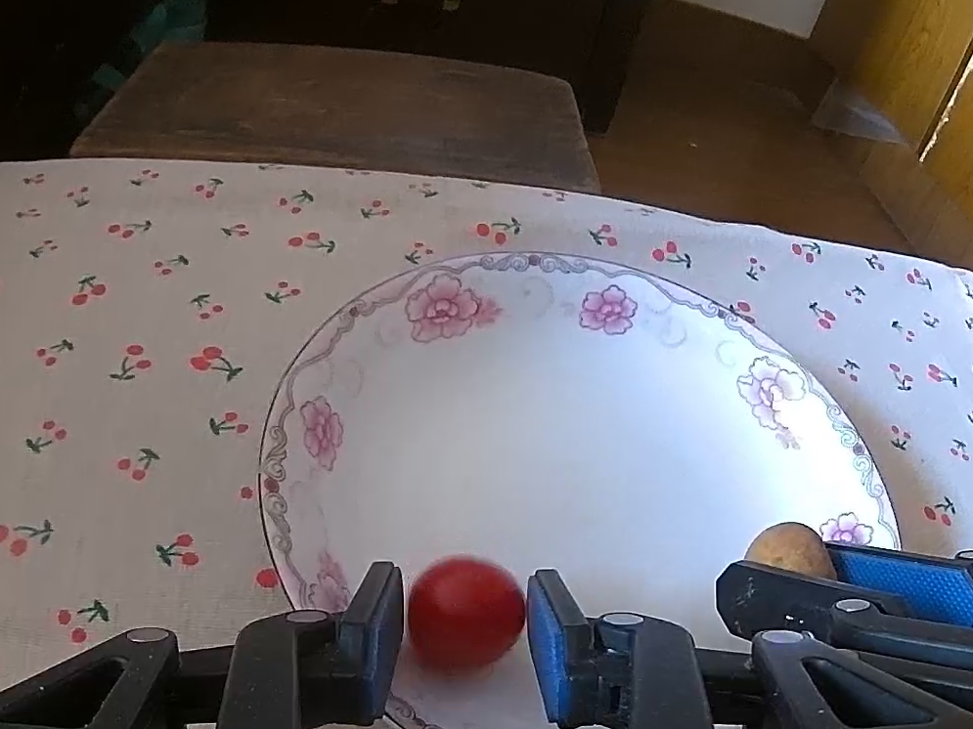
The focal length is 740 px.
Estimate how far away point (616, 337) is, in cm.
25.9
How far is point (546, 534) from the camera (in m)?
0.212
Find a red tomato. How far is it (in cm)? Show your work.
Position in the image: (463, 606)
Opposite edges: (466, 557), (466, 669)
Apparent size = 669 − 557 = 112 px
Actual size ≈ 2.4 cm
Depth = focal length × actual size ÷ apparent size = 740 × 2.4 ÷ 112 = 15.9 cm
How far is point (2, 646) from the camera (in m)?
0.159
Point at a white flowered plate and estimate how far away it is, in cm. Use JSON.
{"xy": [588, 421], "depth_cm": 24.1}
